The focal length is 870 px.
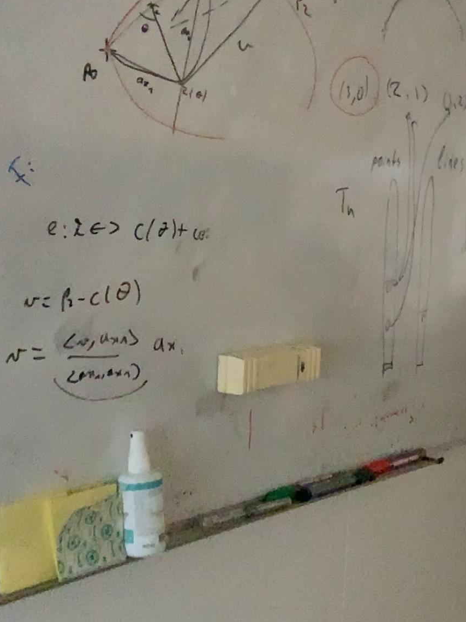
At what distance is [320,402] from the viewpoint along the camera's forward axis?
111 cm

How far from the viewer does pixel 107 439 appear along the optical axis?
2.90ft

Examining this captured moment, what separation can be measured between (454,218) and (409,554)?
512 millimetres

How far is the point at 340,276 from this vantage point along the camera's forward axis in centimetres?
111

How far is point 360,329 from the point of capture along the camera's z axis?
1152 millimetres

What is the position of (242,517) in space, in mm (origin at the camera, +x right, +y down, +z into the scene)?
(10, 238, 1007)

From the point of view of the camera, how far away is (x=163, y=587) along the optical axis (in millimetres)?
990

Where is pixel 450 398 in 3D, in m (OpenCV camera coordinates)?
(0.33, 0.13, 1.33)

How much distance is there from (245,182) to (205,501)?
36 cm

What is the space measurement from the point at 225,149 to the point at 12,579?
485 millimetres

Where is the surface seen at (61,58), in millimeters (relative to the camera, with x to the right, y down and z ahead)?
(-155, -229, 788)

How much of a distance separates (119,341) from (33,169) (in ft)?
0.64

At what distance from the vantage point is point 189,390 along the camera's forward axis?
953 mm

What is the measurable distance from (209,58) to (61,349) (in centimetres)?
34

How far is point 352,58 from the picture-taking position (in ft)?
3.52

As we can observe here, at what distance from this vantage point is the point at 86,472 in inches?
34.5

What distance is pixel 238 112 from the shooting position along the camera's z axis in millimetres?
950
